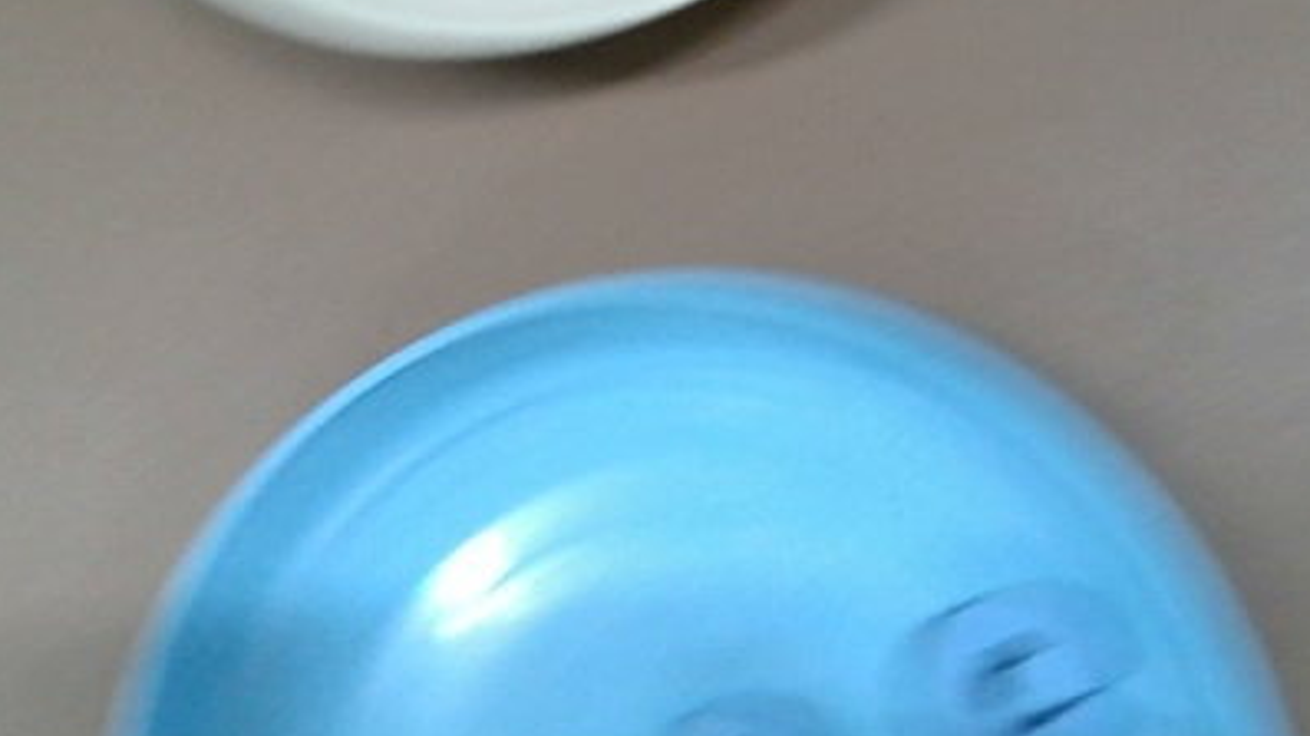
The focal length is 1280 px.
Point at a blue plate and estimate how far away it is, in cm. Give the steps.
Position in the image: (671, 536)
Edges: (158, 620), (1271, 686)
Size in pixels = √((1271 - 158)² + (686 - 620)²) = 1115 px
Physical size ≈ 19.2 cm
Depth = focal length × physical size / size in pixels = 1280 × 19.2 / 1115 = 22.0 cm
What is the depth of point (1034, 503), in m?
0.215
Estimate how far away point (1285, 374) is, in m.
0.220
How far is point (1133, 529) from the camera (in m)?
0.213
